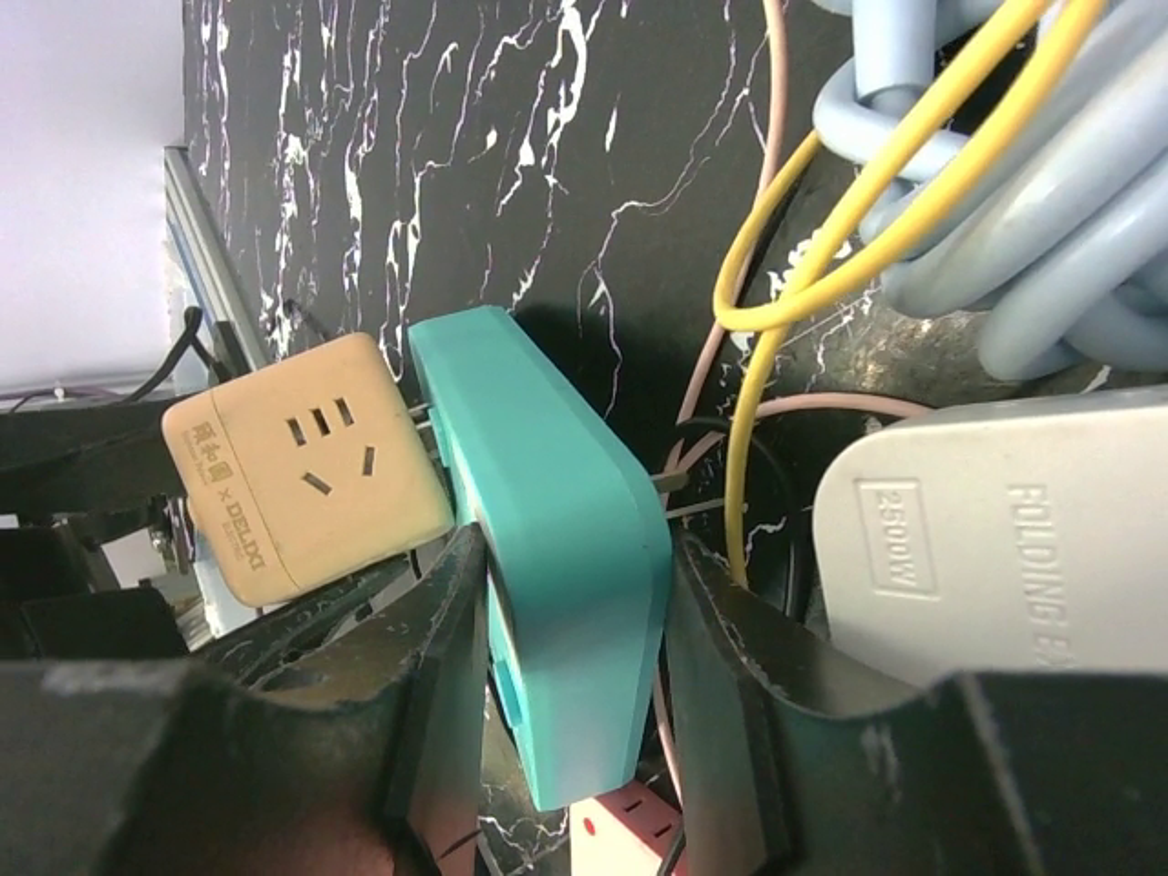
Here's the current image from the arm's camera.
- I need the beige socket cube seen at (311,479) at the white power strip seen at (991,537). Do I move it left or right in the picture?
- Right.
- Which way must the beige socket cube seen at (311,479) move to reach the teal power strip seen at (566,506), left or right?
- Right.
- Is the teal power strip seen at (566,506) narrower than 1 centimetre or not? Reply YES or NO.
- NO.
